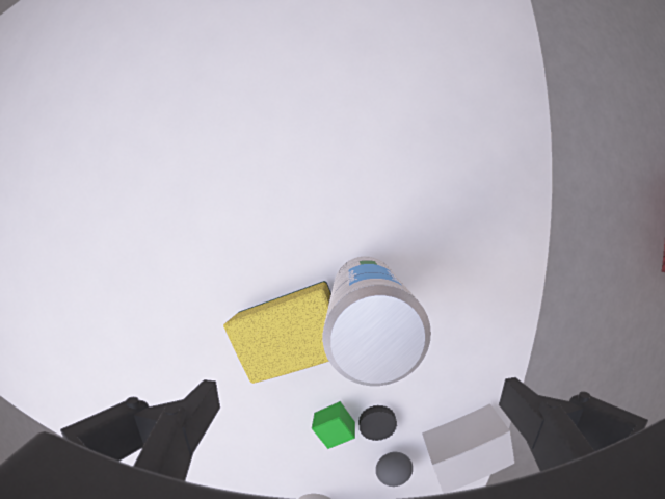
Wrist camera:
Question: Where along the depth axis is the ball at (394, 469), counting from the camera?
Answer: about 25.7 cm

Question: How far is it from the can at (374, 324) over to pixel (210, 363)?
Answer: about 22.2 cm

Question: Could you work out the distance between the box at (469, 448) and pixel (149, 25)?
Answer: about 56.5 cm

